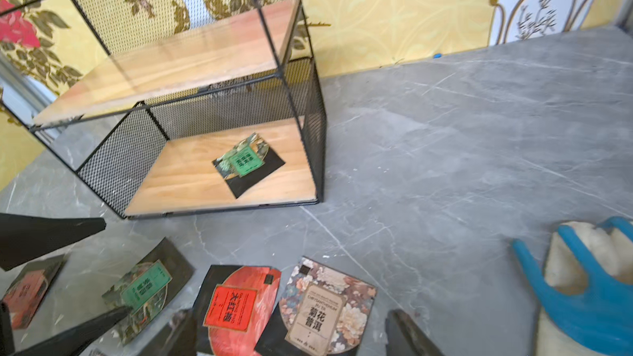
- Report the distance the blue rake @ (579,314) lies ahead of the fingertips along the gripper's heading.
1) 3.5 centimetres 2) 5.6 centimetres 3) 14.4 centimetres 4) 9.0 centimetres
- 2
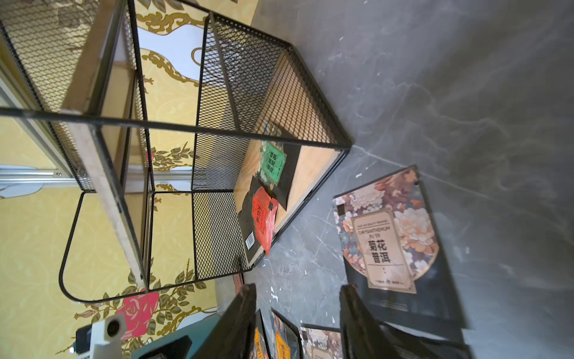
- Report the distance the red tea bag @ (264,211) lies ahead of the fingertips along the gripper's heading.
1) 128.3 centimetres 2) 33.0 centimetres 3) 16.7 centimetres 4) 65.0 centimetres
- 3
